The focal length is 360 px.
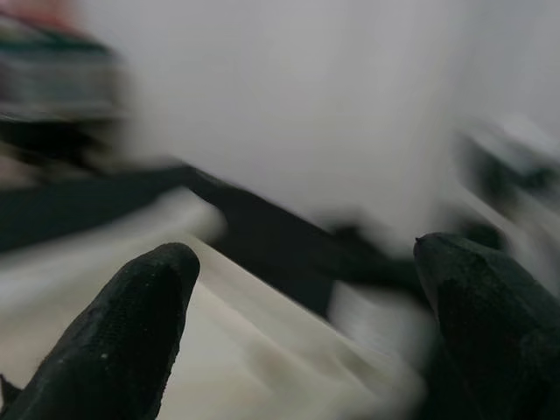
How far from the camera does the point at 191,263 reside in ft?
0.313

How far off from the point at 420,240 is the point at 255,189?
0.688 meters

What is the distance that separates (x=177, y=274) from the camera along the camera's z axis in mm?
86

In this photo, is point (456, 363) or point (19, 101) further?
point (19, 101)

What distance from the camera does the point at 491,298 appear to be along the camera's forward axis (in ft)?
0.227

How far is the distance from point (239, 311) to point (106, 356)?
30.9cm

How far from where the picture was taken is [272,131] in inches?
28.87

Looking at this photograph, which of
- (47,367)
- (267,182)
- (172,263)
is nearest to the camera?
(47,367)

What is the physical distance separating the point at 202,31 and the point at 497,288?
0.870m

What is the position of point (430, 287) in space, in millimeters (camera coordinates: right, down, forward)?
(37, 19, 90)

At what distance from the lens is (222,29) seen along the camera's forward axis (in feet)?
2.512

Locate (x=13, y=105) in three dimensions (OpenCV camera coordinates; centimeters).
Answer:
(-72.3, -28.5, 94.5)

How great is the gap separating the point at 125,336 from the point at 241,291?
1.077 ft

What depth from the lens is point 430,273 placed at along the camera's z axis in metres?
0.090

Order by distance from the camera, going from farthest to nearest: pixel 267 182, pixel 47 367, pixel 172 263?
1. pixel 267 182
2. pixel 172 263
3. pixel 47 367

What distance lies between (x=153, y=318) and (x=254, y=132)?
0.715 m

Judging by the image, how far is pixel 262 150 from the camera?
2.478 ft

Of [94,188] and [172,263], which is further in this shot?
[94,188]

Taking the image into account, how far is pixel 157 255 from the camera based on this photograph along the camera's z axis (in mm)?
86

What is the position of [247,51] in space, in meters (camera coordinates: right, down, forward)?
(-0.075, -0.336, 0.742)

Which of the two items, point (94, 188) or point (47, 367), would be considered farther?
point (94, 188)

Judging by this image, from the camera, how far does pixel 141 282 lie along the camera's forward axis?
0.073 meters

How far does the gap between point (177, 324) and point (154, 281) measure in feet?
0.048
